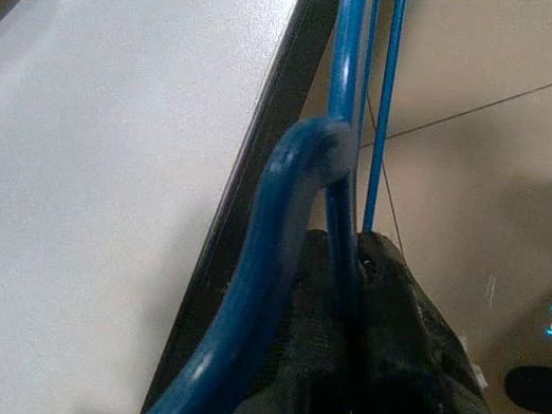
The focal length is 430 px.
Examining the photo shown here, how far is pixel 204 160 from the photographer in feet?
0.424

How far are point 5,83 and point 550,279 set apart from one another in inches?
29.89

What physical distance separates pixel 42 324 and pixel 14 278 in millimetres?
22

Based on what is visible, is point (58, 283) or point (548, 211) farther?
point (548, 211)

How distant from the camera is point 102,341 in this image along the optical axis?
0.130 m

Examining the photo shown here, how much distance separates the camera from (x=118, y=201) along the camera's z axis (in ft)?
0.453

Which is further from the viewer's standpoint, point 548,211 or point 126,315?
point 548,211

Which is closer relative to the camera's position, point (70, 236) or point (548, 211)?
point (70, 236)

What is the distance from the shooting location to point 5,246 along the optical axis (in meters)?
0.155

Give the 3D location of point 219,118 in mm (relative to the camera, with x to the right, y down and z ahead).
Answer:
(-17, -26, 130)

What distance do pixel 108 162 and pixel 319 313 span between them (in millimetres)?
103

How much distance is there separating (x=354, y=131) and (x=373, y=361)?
33 mm

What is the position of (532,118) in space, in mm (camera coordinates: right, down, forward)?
(450, -155, 735)

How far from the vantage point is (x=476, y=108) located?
0.793m

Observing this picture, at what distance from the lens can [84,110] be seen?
0.150 metres

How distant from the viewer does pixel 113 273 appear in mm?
134

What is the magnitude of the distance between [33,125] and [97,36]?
0.130 feet

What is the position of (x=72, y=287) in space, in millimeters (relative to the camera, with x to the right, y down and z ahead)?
(-64, 26, 139)

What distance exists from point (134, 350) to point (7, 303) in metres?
0.055

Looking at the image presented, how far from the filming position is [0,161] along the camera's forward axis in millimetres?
164

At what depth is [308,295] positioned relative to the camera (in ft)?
0.217
